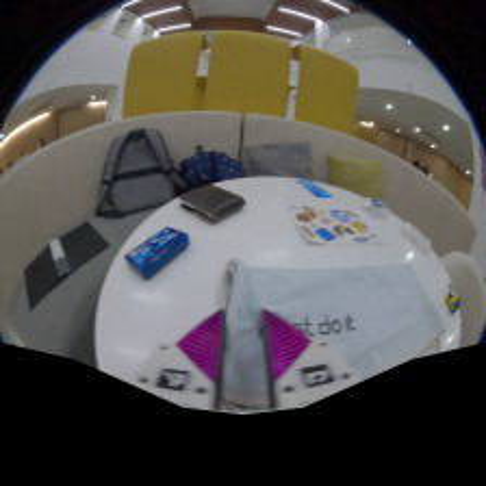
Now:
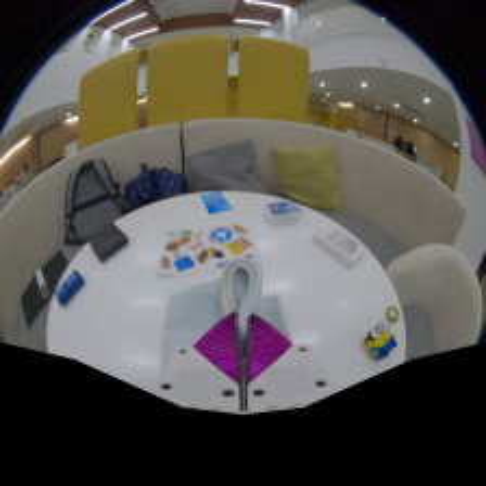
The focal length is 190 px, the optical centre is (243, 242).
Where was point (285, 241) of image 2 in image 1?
[386, 230]
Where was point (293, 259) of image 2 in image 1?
[397, 243]
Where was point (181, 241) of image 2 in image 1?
[309, 215]
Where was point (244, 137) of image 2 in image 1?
[302, 139]
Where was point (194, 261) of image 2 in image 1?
[333, 233]
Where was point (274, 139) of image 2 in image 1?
[329, 147]
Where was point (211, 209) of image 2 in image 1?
[317, 193]
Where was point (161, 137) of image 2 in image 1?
[222, 123]
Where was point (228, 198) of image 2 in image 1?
[324, 188]
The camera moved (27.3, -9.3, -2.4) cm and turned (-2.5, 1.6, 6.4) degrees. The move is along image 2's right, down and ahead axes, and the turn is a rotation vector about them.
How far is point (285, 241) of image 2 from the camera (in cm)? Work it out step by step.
Same point in image 1: (386, 230)
Lens distortion: too large to triangulate
Estimated depth ≈ 43.9 cm
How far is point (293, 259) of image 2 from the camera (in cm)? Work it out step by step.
Same point in image 1: (397, 243)
Lens distortion: too large to triangulate
Estimated depth ≈ 39.6 cm
